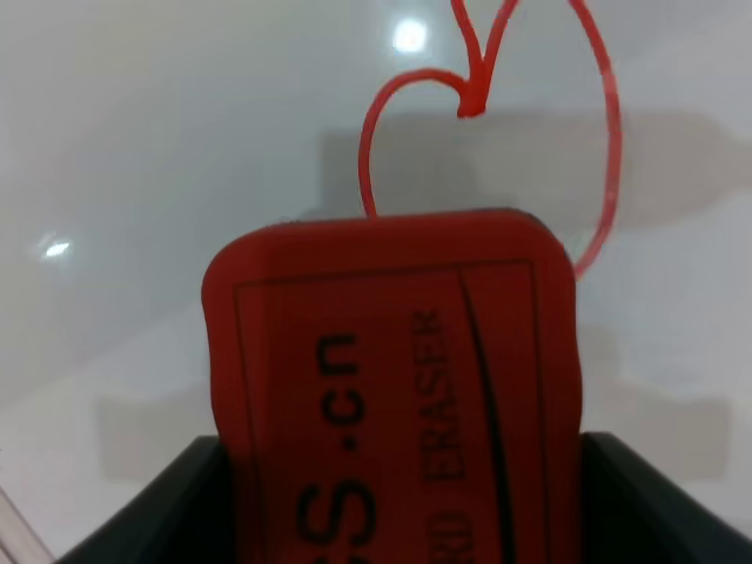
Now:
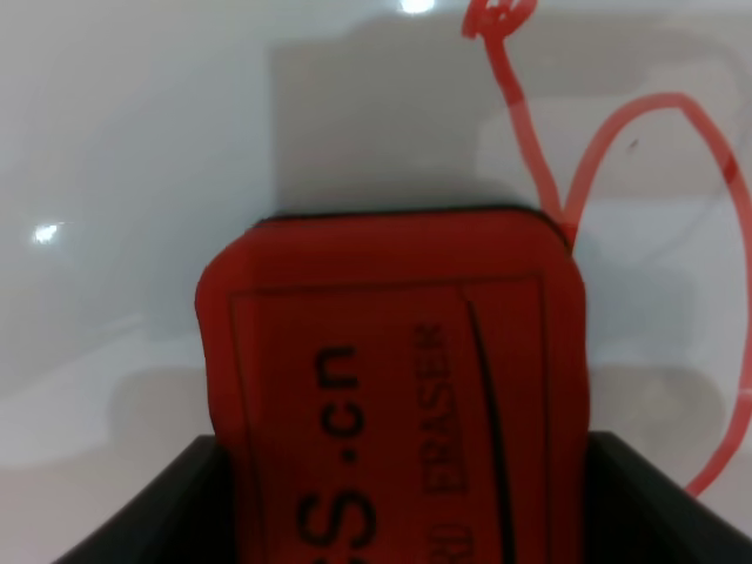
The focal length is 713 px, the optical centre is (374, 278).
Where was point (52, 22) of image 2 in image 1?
out of view
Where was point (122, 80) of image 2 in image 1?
out of view
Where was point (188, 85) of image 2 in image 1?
out of view
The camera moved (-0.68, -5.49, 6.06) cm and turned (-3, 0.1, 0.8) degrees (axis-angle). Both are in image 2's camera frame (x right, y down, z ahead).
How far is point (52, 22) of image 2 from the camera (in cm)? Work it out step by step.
Match in image 1: out of view, so can't triangulate
Depth by eye: about 10.7 cm
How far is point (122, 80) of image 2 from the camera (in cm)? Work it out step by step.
Match in image 1: out of view, so can't triangulate
Depth by eye: about 10.8 cm
